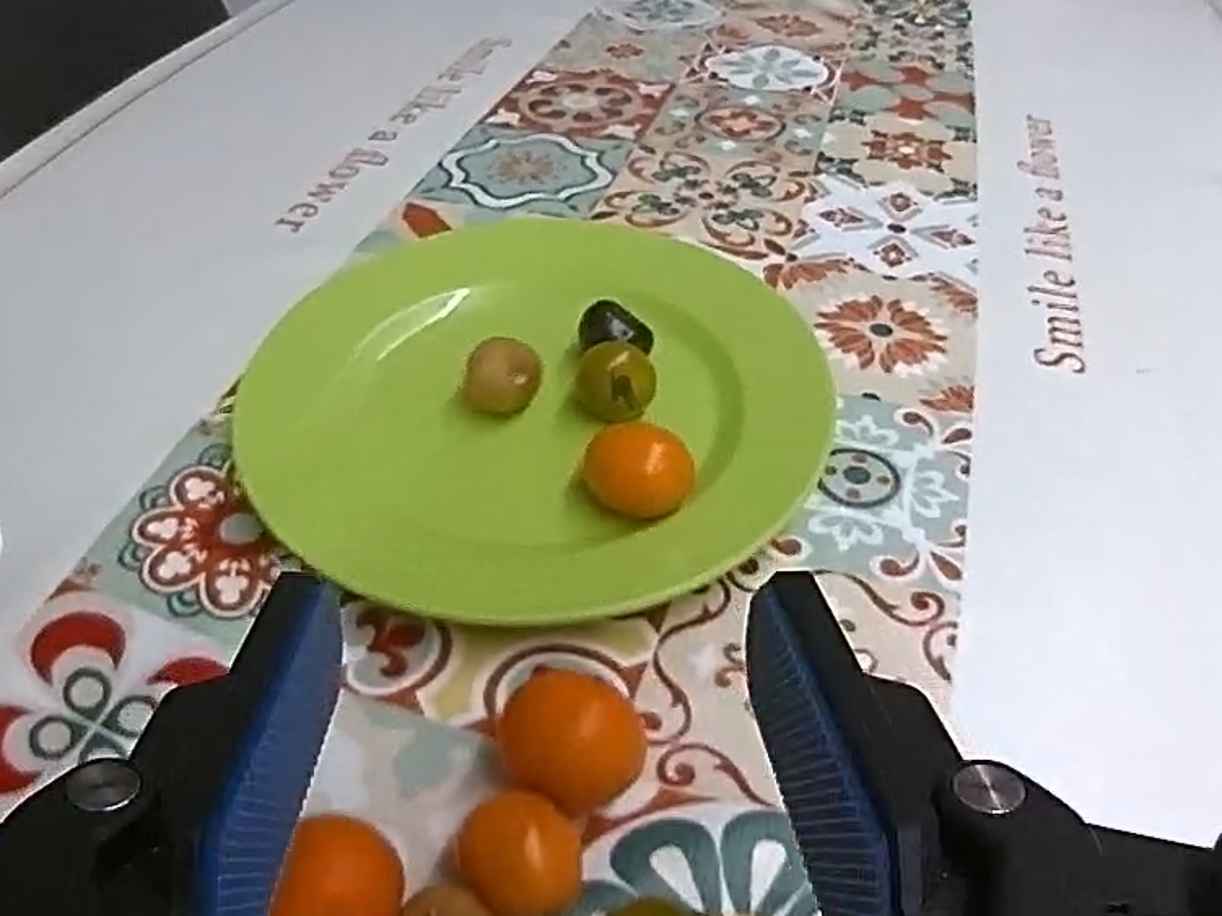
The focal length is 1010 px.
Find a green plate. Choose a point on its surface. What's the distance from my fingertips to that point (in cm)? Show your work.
Where the fingertips would meet: at (553, 599), depth ≈ 12.9 cm
Green plate: at (425, 506), depth ≈ 34.0 cm
Ahead = object depth − fingertip depth = 34.0 − 12.9 = 21.1 cm
Right of the fingertips ≈ -4.2 cm
Down from the fingertips ≈ 2.7 cm
Distance = √(ahead² + right² + down²) = √(21.1² + (-4.2)² + 2.7²) = 21.7 cm
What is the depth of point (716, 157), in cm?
54.9
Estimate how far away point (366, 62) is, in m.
0.687
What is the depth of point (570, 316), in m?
0.422
